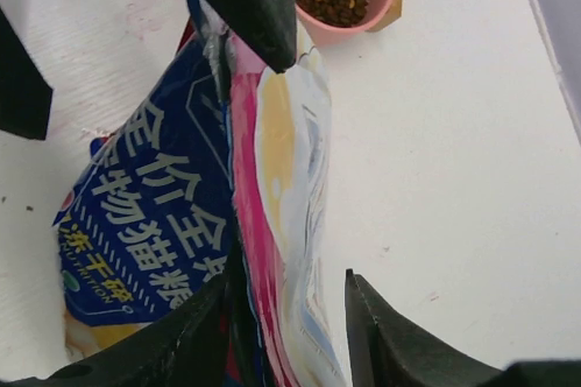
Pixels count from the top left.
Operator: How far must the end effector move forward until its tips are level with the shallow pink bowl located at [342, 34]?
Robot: ~30.5 centimetres
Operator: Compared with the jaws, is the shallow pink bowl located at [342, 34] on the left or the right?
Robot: right
